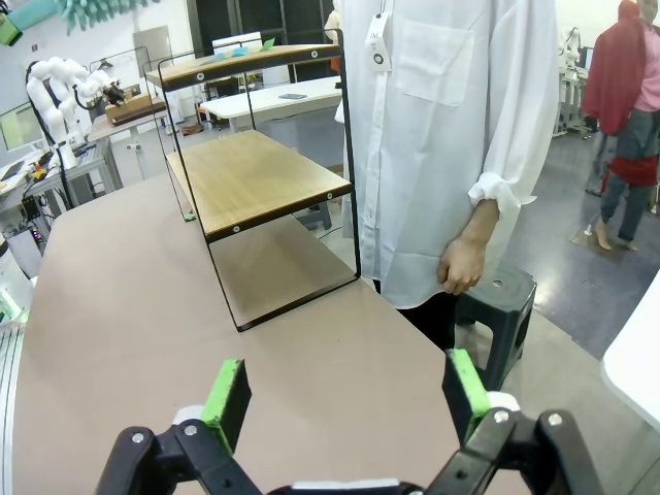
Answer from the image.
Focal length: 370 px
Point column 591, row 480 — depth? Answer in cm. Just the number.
6.1
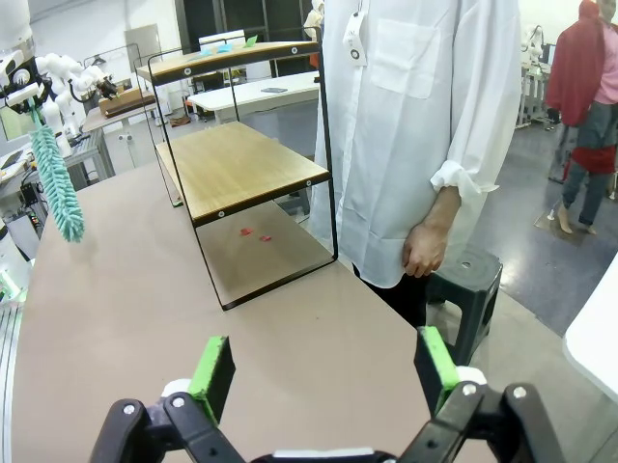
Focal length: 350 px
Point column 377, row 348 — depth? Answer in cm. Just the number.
42.5
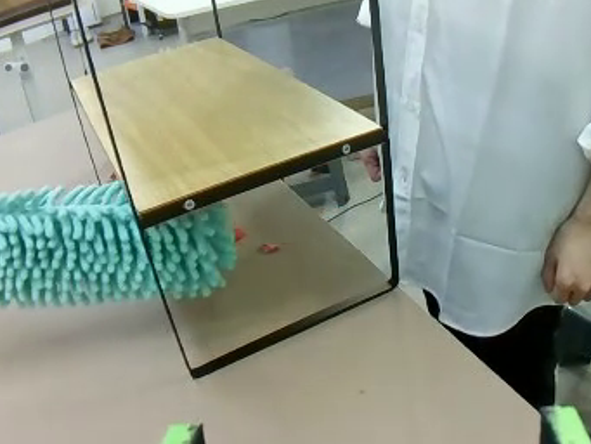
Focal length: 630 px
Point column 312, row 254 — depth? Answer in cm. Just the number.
63.8
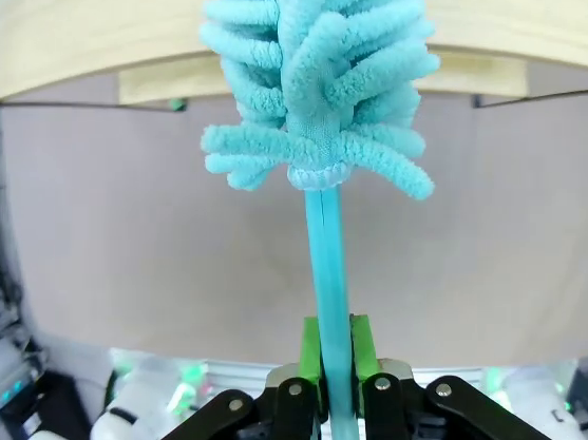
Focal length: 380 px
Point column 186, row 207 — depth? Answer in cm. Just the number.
54.2
